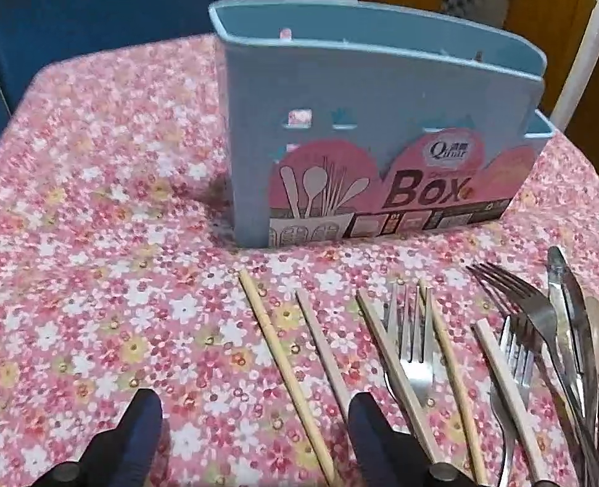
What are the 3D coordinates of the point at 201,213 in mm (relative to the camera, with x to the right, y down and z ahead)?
(-55, -18, 211)

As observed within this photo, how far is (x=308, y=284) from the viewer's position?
7.20 inches

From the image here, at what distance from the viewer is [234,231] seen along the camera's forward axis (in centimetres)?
20.2

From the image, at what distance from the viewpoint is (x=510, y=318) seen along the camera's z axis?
176mm

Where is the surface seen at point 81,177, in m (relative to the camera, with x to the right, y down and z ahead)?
(-0.141, -0.049, 0.219)

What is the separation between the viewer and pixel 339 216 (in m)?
0.193

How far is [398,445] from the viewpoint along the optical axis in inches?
3.38

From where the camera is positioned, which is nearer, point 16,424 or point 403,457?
point 403,457

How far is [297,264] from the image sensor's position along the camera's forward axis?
0.189 metres

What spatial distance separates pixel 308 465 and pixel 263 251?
0.351ft

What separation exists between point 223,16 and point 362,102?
2.99 inches

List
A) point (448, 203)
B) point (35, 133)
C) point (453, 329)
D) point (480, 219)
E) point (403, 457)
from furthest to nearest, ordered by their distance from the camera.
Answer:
point (35, 133)
point (480, 219)
point (448, 203)
point (453, 329)
point (403, 457)

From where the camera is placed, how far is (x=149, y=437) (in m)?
0.096

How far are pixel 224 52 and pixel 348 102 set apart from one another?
0.050 m

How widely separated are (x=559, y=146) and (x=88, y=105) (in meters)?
0.457

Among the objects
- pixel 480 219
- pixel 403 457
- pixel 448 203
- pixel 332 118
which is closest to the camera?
pixel 403 457

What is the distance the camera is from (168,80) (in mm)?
317

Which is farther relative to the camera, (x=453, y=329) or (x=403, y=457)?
(x=453, y=329)

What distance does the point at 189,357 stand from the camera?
0.498 feet

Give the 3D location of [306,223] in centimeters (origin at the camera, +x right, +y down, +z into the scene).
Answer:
(0.3, -1.0, 19.2)

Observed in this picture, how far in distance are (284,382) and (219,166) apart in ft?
0.477

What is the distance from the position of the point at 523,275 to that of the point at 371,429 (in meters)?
0.159
